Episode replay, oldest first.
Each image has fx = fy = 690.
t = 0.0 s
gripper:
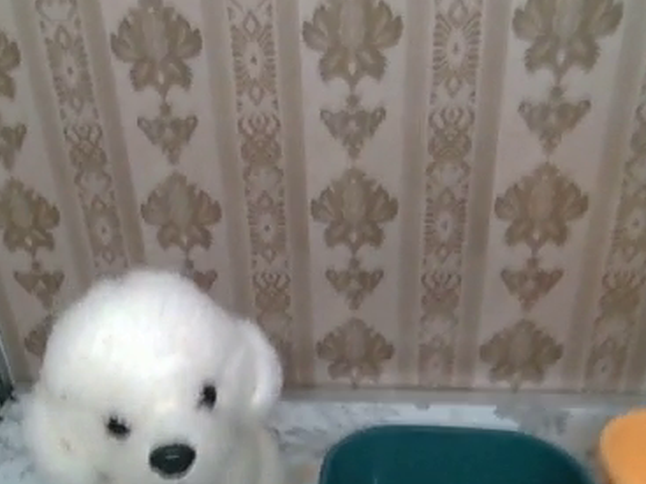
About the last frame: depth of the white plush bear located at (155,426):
12.4 inches
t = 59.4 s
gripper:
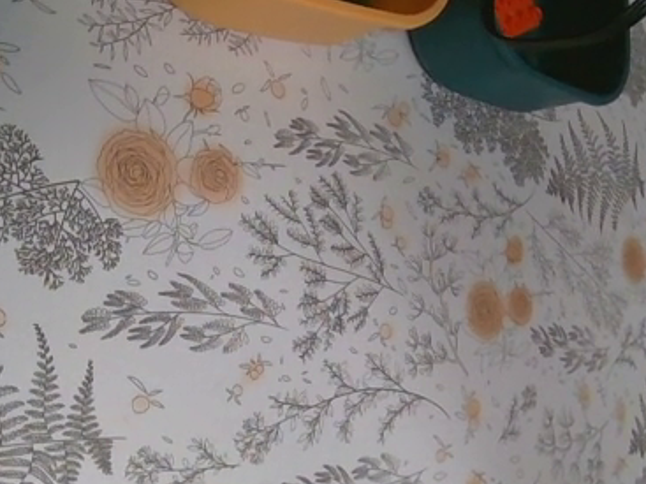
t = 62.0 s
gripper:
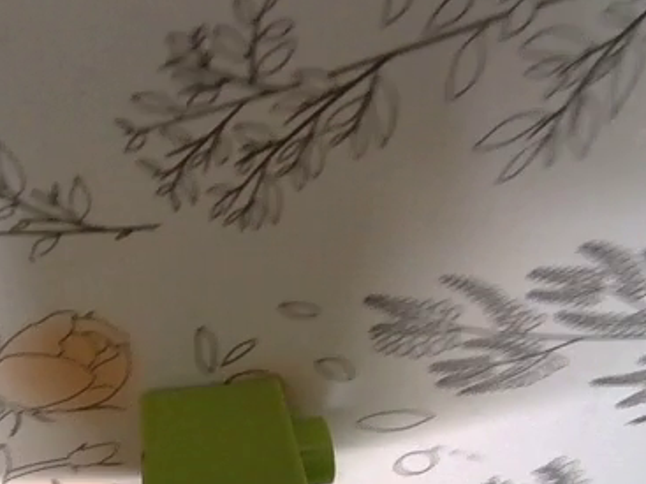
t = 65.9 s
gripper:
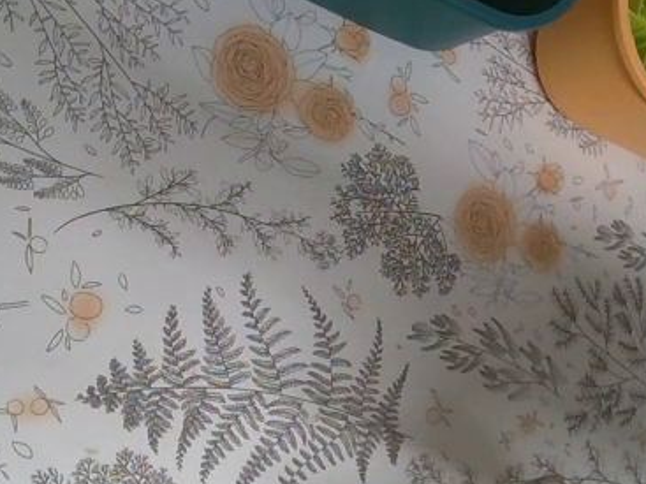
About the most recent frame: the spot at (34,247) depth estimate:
10.2 inches
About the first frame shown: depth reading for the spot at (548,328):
23.3 inches
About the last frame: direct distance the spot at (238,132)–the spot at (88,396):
5.2 inches
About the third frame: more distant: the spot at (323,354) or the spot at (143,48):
the spot at (323,354)
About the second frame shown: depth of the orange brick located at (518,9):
20.0 inches
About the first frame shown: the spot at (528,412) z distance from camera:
22.6 inches
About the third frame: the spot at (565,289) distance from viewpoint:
3.8 inches
